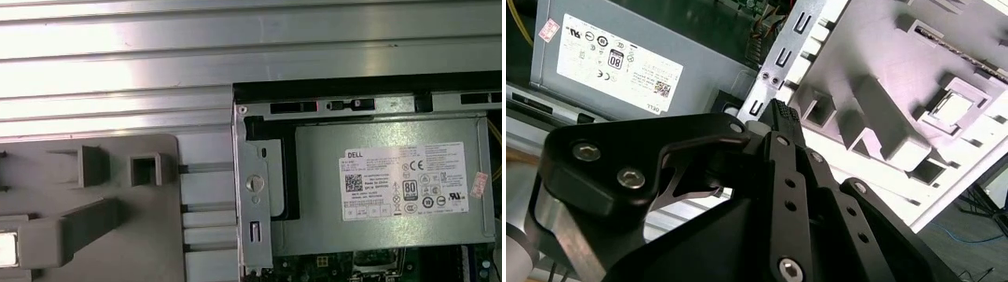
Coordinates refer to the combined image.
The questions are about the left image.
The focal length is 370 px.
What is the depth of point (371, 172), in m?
0.221
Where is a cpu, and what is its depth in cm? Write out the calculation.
Location: (1, 249)
Edge pixels: (1, 232), (1, 268)
Size in the image = 268 - 232 = 36 px
Real size ~ 3.5 cm
Distance from the camera = focal length * real size / size in the image = 370 * 3.5 / 36 = 36.0 cm
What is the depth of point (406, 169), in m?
0.221
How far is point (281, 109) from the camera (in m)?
0.211
